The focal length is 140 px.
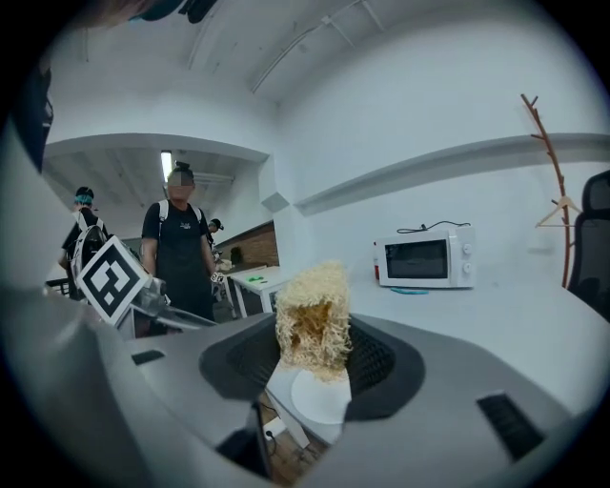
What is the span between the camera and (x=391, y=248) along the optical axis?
61.2 centimetres

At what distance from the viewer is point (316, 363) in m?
0.079

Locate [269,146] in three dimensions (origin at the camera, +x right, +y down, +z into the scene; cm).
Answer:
(-49.6, -119.1, 153.4)

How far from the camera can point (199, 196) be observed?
400.2 cm

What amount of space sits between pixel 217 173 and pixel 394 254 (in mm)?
4178

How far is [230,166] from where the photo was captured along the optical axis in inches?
117.70

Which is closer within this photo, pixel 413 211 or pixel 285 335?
pixel 285 335

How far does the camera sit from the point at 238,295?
5.029ft

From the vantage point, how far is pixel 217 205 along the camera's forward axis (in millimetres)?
4078

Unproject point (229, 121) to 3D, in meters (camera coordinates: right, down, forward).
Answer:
(-0.891, -1.349, 1.184)

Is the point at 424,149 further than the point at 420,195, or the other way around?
the point at 420,195

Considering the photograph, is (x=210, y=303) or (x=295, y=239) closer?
(x=210, y=303)

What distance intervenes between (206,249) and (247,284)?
0.445 meters

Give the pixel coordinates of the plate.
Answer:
(321, 396)

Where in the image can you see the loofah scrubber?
(311, 319)

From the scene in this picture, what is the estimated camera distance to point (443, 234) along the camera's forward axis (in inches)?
17.51

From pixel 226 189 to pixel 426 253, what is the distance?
430.6 cm

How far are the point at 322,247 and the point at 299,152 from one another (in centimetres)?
107.0

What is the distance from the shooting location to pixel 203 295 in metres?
0.834
